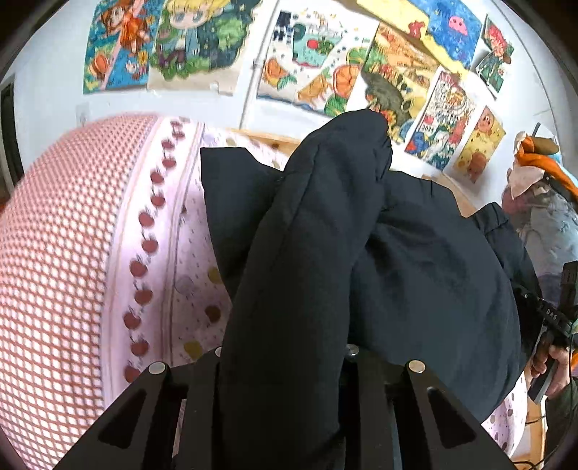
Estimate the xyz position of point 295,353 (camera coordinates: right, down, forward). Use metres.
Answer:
(0.004, 0.037, 0.075)

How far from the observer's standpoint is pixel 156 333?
17.0cm

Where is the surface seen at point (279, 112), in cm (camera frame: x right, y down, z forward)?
(-1.7, -38.6, 53.4)

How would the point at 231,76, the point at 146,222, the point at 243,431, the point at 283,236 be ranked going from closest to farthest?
the point at 243,431, the point at 283,236, the point at 146,222, the point at 231,76

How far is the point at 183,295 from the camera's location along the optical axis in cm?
20.0

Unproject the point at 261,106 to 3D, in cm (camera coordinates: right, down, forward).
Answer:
(-6.6, -39.5, 51.2)

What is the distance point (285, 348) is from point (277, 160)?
346 millimetres

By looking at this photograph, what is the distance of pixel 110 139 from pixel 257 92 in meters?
0.437

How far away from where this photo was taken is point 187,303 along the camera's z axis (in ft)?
0.657

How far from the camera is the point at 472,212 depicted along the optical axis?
566mm

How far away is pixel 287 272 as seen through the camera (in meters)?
0.092

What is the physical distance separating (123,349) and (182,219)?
147mm

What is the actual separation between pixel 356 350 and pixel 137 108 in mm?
715

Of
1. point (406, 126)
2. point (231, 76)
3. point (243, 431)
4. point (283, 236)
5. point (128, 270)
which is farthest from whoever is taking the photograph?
point (406, 126)

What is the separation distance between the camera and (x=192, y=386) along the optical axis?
0.063 meters

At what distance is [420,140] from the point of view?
2.049 feet

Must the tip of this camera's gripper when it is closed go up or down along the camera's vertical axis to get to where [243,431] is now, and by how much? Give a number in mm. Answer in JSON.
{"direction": "down", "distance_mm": 25}

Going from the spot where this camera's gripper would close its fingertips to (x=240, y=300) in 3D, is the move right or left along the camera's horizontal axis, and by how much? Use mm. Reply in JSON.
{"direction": "left", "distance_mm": 18}

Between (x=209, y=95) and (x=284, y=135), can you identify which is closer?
(x=209, y=95)

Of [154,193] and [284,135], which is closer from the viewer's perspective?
[154,193]

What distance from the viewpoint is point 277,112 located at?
0.533m

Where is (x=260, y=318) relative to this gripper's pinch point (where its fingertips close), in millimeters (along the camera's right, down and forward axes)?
(-9, -9, -48)

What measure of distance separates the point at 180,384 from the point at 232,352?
0.99 inches

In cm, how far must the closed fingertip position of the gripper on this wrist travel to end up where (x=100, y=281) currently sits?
15.9

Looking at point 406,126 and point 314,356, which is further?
point 406,126

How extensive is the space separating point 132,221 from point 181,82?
1.607ft

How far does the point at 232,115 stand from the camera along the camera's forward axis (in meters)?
0.518
